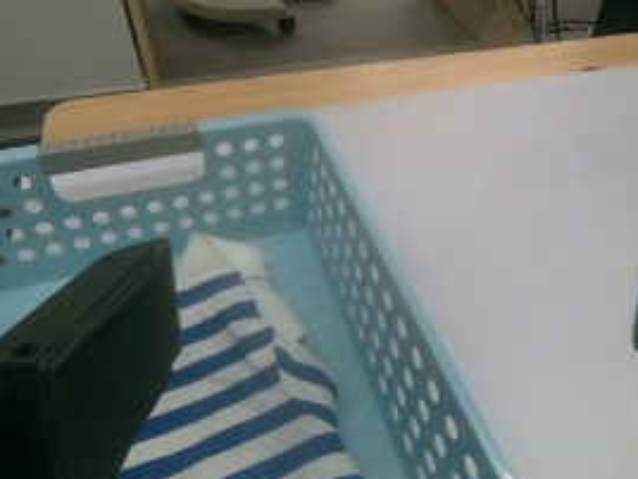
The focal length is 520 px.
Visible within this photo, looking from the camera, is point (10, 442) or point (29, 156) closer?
point (10, 442)

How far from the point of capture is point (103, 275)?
0.254 feet

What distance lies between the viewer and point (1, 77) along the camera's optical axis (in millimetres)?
1316

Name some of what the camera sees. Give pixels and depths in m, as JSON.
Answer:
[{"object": "striped cloth", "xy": [239, 420], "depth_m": 0.231}]

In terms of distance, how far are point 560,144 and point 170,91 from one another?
0.354 m

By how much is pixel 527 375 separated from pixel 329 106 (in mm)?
276

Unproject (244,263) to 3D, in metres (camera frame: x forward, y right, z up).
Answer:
(0.297, -0.042, -0.013)

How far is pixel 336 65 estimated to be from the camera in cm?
168.0

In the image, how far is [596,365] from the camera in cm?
27.8

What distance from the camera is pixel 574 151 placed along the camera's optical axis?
1.334ft

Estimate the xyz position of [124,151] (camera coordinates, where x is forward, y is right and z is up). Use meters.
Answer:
(0.276, -0.101, 0.046)

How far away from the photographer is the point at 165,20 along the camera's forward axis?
1866 mm

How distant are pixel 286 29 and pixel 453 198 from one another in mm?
1629

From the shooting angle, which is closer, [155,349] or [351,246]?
[155,349]

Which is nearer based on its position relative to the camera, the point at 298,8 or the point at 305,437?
the point at 305,437

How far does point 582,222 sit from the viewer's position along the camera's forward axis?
0.352m

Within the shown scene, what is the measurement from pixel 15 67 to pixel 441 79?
1209 millimetres

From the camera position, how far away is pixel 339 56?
1.719 metres
